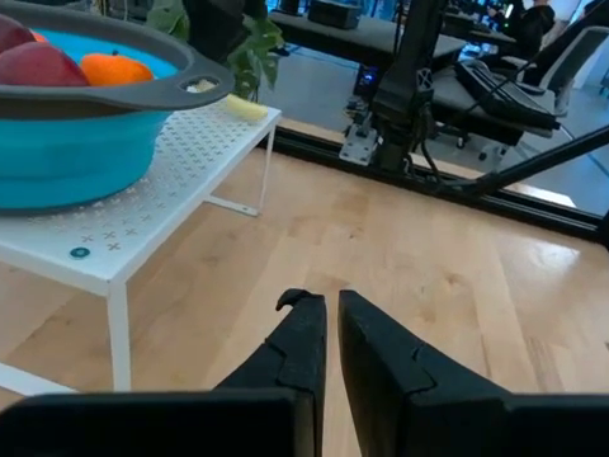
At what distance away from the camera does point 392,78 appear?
618 mm

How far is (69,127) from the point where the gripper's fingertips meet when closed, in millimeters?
146

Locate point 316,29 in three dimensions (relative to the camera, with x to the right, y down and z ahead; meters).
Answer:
(0.030, -0.508, 1.055)

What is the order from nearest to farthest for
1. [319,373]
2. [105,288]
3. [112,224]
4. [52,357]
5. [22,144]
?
[319,373]
[22,144]
[105,288]
[112,224]
[52,357]

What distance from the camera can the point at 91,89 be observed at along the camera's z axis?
169 mm

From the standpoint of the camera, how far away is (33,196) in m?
0.201

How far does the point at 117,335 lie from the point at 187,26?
1.331 feet

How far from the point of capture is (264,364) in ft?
0.216

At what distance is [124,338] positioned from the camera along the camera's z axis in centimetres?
23.0

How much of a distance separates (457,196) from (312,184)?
0.241 meters

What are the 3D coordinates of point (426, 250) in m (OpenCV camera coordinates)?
(0.159, 0.029, 0.541)

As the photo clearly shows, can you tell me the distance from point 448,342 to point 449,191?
1.105 feet

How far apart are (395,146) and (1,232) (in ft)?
1.897

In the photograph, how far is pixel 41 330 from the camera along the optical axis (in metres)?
0.317

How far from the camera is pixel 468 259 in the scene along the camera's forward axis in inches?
21.27

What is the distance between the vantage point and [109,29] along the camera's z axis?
0.299 meters

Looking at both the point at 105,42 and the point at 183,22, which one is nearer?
the point at 105,42

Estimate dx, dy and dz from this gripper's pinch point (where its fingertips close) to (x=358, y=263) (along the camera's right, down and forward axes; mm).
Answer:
(56, 21, 375)

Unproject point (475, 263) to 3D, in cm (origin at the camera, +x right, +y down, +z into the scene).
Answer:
(22.1, 4.5, 53.8)

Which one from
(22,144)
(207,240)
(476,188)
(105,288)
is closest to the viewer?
(22,144)

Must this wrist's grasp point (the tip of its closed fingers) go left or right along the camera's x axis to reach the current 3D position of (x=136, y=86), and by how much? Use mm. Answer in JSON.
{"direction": "left", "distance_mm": 82}

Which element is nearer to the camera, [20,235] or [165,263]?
[20,235]

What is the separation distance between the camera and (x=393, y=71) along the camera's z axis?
2.017 feet

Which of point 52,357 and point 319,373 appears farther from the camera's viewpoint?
point 52,357

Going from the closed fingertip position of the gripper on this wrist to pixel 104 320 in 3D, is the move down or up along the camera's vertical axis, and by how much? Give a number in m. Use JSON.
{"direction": "down", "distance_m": 0.057}

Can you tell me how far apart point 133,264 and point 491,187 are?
607mm

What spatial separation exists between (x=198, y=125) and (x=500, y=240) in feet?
1.501
